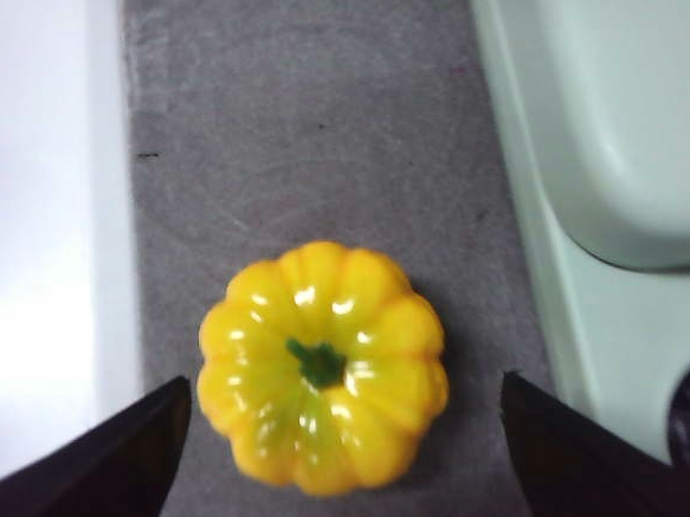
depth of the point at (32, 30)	249 mm
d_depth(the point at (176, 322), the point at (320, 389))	66 mm
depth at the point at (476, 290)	210 mm
